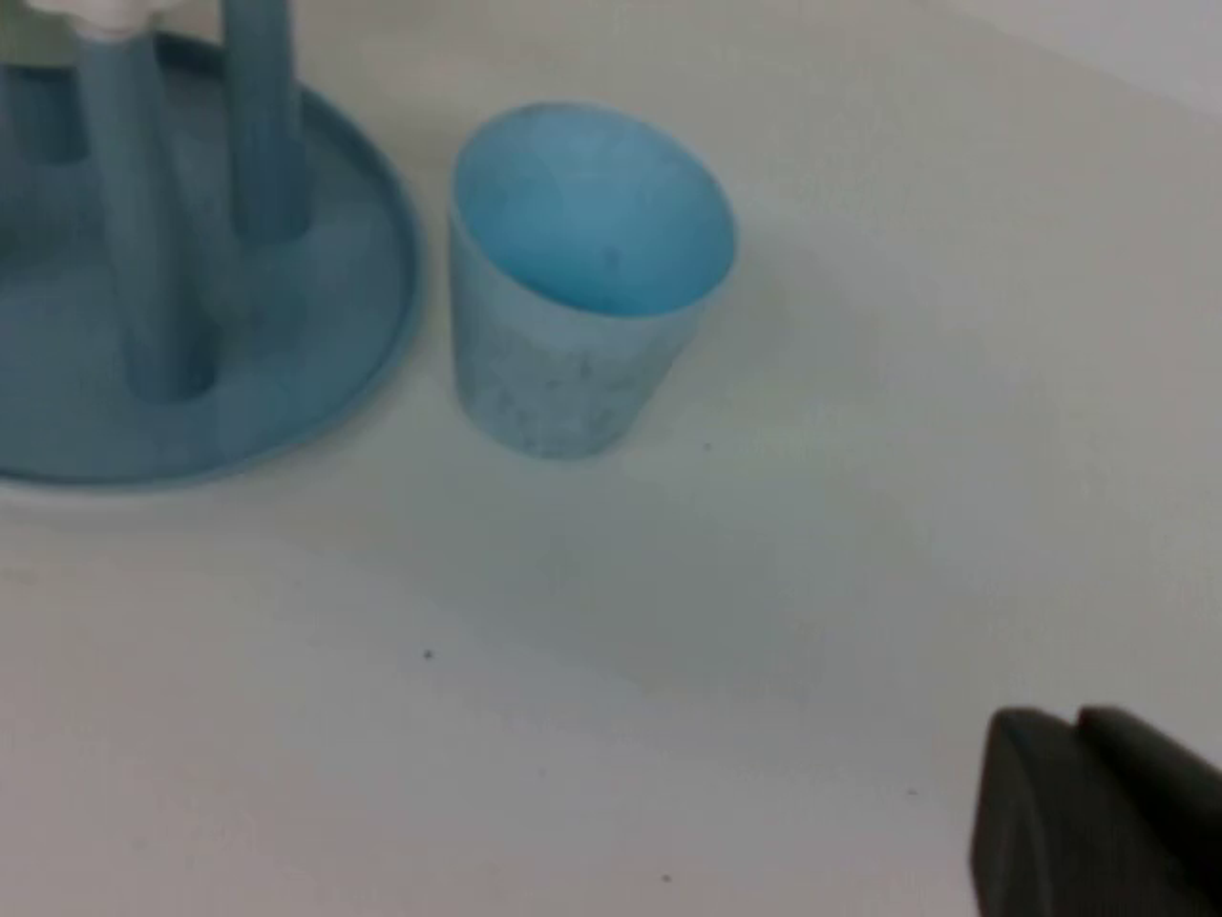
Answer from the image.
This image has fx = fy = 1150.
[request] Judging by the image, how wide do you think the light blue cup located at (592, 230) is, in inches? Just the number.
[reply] 2.8
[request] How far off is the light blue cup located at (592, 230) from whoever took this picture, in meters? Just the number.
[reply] 0.347
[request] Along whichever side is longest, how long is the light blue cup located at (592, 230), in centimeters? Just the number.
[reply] 10.1
